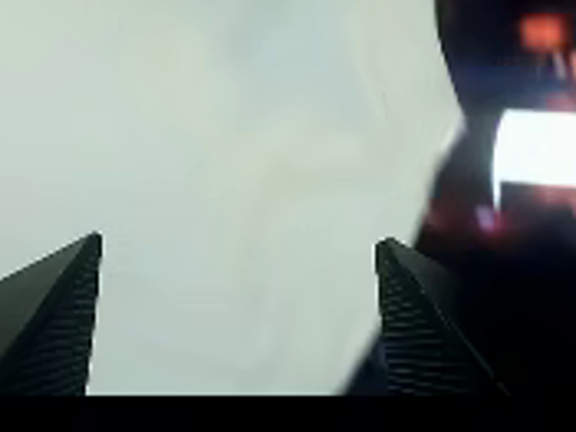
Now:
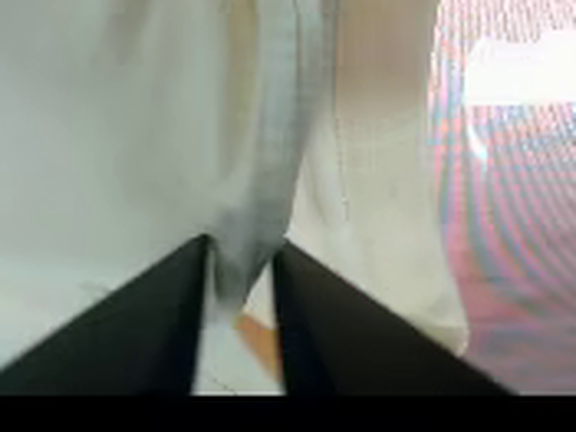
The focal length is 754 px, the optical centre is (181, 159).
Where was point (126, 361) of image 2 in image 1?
on the gripper
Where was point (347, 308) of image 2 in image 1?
on the gripper
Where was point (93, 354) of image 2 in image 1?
on the gripper
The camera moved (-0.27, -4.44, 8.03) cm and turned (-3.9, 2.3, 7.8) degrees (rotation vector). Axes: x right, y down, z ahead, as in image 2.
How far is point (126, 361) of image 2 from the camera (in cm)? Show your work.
In image 1: it moves with the camera, so can't triangulate
Depth by eye ≈ 11.1 cm
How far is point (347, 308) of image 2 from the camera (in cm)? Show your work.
In image 1: it moves with the camera, so can't triangulate
Depth by eye ≈ 13.1 cm
